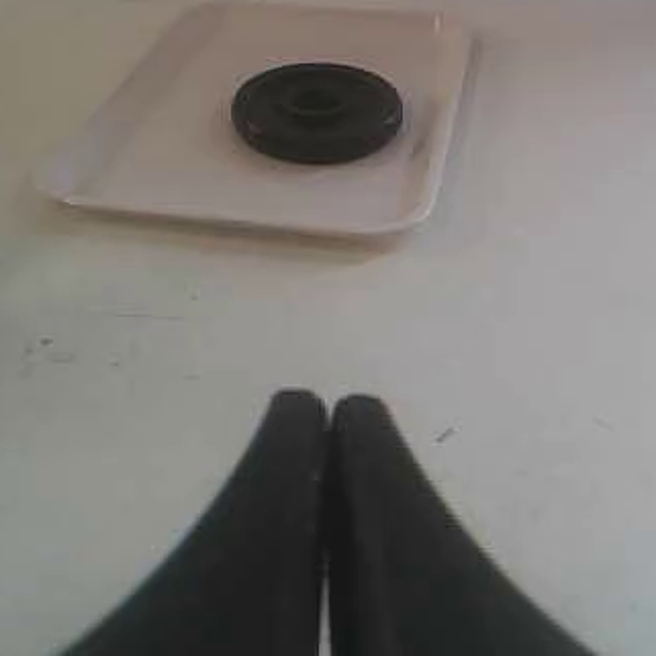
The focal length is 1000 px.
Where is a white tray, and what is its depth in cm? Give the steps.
Pixel: (160, 152)
Opposite edges: (112, 96), (449, 132)
Size in pixels = sqrt((449 - 112)^2 + (132 - 96)^2) = 339 px
Actual size: about 19.7 cm
Distance from the camera = focal length * actual size / size in pixels = 1000 * 19.7 / 339 = 58.1 cm
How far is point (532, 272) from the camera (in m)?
0.443
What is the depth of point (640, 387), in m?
0.382
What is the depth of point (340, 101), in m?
0.550
